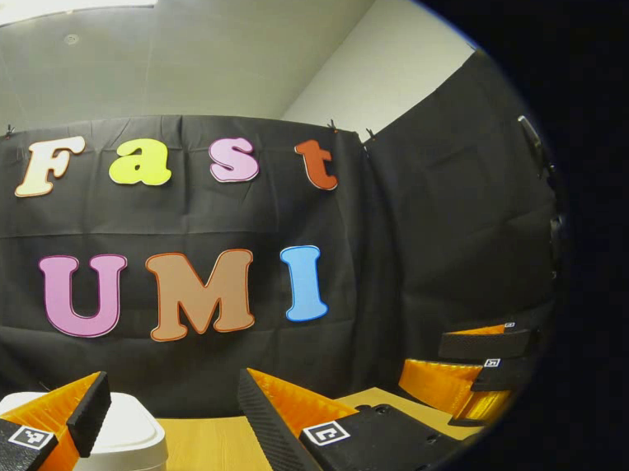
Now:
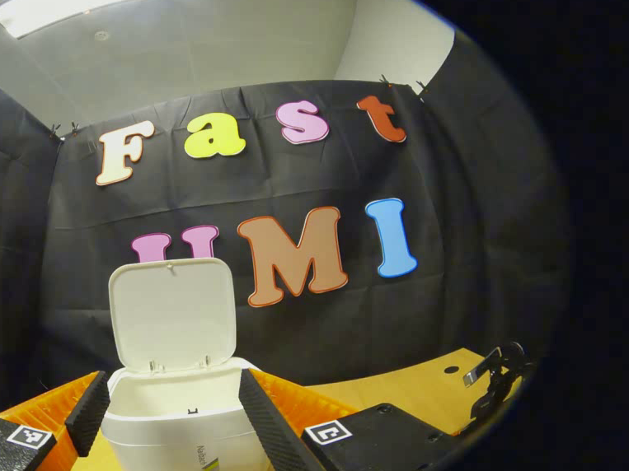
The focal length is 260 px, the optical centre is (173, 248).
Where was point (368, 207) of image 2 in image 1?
[283, 253]
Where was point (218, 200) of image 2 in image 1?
[132, 230]
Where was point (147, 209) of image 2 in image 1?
[60, 229]
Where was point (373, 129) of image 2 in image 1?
[305, 175]
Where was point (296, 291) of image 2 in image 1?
[200, 329]
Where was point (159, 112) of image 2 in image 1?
[94, 129]
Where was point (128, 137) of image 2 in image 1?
[57, 150]
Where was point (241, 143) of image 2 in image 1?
[167, 174]
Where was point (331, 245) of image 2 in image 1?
[241, 287]
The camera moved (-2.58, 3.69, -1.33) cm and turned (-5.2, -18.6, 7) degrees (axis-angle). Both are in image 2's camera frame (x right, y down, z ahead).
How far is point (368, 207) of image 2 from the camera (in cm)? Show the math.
In image 1: (283, 253)
Lens distortion: too large to triangulate
Depth ≈ 65.1 cm
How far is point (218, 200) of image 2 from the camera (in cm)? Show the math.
In image 1: (132, 230)
Lens distortion: too large to triangulate
Depth ≈ 81.4 cm
